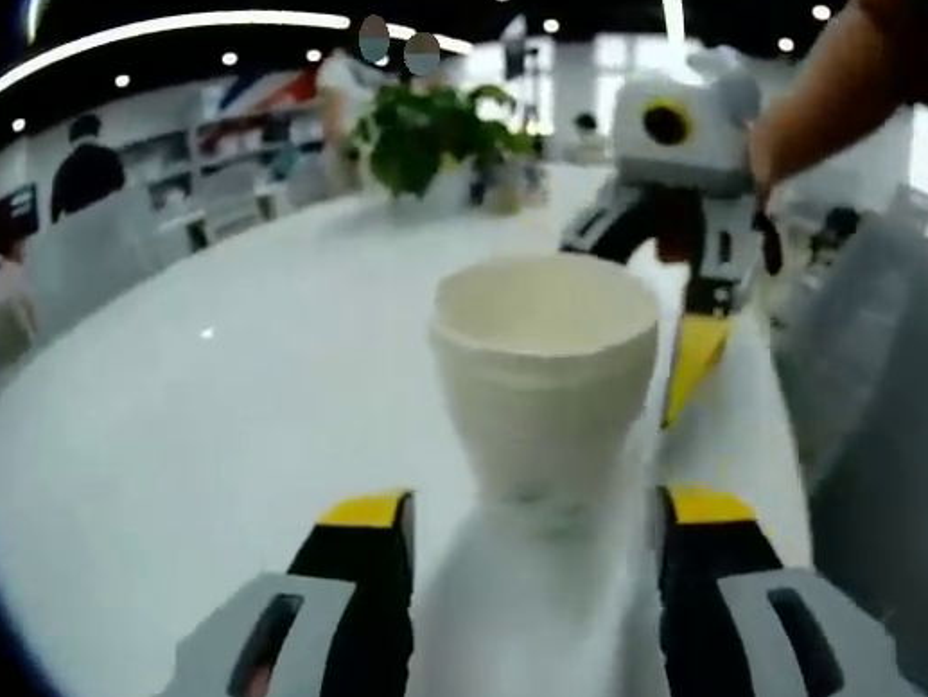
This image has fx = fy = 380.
<question>Suppose a leash fixed at the camera lets a toy go as far as the green plant at pixel [413, 130] at most. Could the toy get to the white paper cup at pixel [560, 423]? Format: JSON</question>
<answer>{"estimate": "yes"}</answer>
<question>Suppose the gripper picks items starting from the bottom of the frame and working up. Which of the green plant at pixel [413, 130] or the white paper cup at pixel [560, 423] does it pick first? Format: JSON</question>
<answer>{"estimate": "the white paper cup"}</answer>
<question>Which way does the green plant at pixel [413, 130] slide in the picture if it's pulled toward the white paper cup at pixel [560, 423], right or left? Format: JSON</question>
<answer>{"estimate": "right"}</answer>
<question>Hauling the white paper cup at pixel [560, 423] over to the green plant at pixel [413, 130], which side of the white paper cup at pixel [560, 423] is the leading side, right or left? Format: JSON</question>
<answer>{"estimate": "left"}</answer>
<question>If you spun the picture half a turn, which of the white paper cup at pixel [560, 423] or the green plant at pixel [413, 130] would sit higher in the frame? Format: JSON</question>
<answer>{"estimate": "the white paper cup"}</answer>
